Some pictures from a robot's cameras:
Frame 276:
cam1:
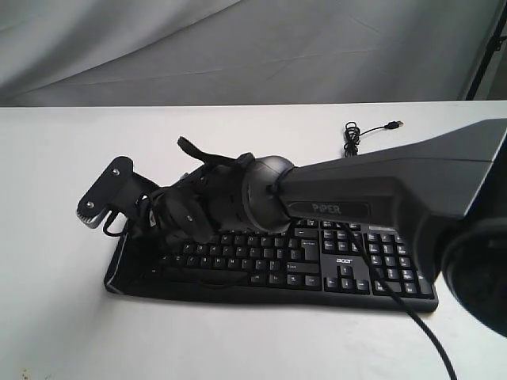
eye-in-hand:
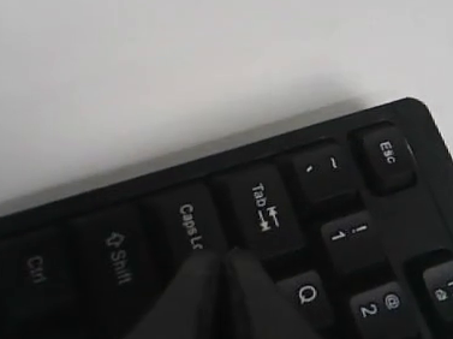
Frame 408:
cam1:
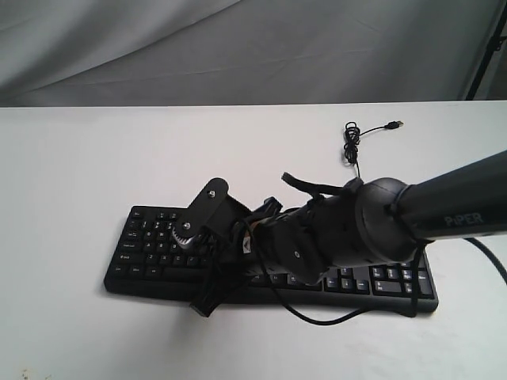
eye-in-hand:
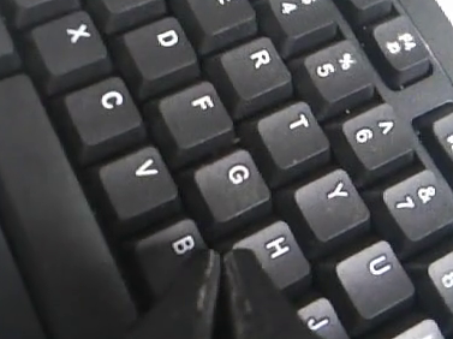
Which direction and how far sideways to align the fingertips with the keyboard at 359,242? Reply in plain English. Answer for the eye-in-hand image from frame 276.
Compared with the fingertips, the keyboard at 359,242 sits off to the side by 36mm right.

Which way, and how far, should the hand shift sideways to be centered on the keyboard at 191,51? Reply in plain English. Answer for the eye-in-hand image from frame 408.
The lateral offset of the keyboard at 191,51 from the gripper fingertips is 6mm left.

